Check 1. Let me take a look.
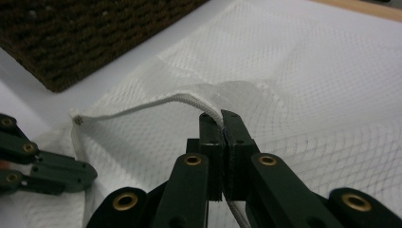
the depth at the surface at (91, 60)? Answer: ~23.4 cm
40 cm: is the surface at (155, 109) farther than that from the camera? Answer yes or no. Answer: No
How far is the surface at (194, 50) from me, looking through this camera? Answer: ~26.5 cm
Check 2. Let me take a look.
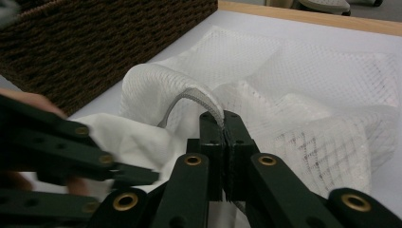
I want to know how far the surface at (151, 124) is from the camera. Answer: ~17.7 cm
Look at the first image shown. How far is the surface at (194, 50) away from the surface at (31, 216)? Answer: ~22.6 cm
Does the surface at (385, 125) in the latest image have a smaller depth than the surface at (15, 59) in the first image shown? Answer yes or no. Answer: Yes
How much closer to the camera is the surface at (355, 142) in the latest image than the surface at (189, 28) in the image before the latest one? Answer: 14.0 cm
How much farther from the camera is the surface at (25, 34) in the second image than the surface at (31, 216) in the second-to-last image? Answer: 5.3 cm
